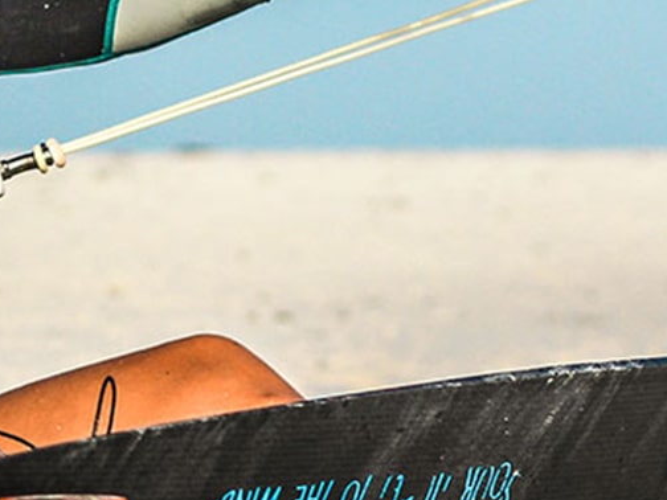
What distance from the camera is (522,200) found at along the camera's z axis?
50.9m

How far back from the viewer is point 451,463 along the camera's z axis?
330 inches

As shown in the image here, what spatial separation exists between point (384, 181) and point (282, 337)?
34107 mm

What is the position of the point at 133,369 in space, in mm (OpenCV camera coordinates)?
(-318, 190, 9060)

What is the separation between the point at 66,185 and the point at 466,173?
34.5 feet

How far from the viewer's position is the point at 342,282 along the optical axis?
31.4m

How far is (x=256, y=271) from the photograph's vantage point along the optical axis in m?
33.0

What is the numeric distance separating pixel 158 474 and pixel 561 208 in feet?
133

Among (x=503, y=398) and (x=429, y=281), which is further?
(x=429, y=281)

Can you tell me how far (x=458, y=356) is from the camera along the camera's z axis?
22067 millimetres

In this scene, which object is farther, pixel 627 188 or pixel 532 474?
pixel 627 188

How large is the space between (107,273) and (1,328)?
8.14 metres

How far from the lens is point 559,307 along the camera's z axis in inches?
1092

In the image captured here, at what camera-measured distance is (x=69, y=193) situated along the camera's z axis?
166ft

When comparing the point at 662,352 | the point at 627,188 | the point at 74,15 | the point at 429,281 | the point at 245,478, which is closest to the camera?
the point at 245,478

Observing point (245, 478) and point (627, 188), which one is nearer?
point (245, 478)

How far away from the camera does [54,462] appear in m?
7.54

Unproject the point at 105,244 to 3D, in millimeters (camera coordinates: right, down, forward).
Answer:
(-1551, -40, 38847)

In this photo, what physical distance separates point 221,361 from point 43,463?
56.5 inches

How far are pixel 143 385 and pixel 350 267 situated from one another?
24.9 m

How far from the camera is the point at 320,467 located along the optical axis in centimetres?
808

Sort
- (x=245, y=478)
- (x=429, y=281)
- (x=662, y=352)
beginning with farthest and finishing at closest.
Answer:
(x=429, y=281), (x=662, y=352), (x=245, y=478)

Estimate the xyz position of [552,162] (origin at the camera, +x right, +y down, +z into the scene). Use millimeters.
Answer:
(2583, -1039, 67622)
